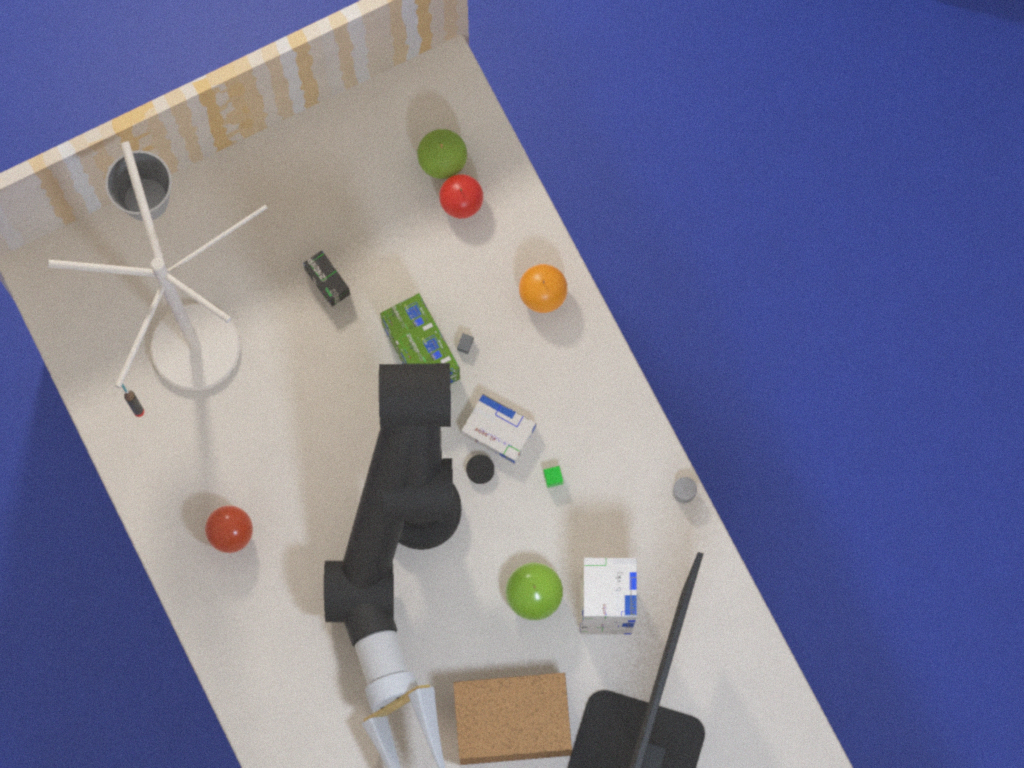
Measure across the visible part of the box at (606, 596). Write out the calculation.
Real span ≈ 7.3 cm
Opposite edges: (581, 596), (636, 596)
Apparent span = 636 − 581 = 55 px
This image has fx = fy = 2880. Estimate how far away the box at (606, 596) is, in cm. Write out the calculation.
Distance from the camera = focal length × real span / apparent span = 2880 × 7.3 / 55 = 382.3 cm
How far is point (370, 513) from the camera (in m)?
3.870
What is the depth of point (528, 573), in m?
3.961
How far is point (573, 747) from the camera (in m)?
3.970
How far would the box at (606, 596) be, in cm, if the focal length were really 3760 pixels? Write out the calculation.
Distance from the camera = focal length × real span / apparent span = 3760 × 7.3 / 55 = 499.1 cm
